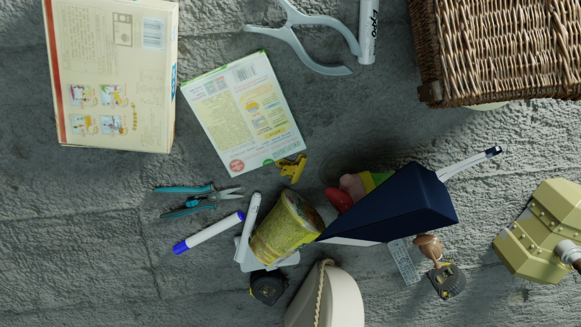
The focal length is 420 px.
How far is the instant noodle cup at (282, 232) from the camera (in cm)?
69.6
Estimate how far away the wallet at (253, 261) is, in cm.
76.5
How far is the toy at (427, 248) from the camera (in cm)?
77.8
